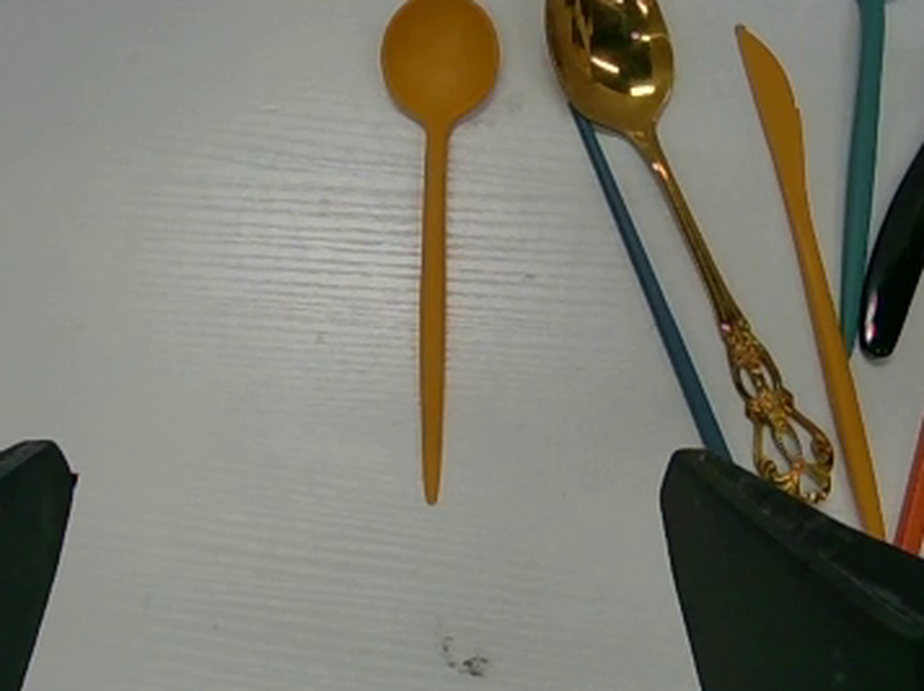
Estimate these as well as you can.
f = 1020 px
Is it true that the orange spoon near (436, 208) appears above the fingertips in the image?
yes
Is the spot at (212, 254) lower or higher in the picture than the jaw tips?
higher
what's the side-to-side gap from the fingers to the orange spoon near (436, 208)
right 1.6 centimeters
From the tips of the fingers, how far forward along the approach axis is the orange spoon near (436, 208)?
18.1 centimeters
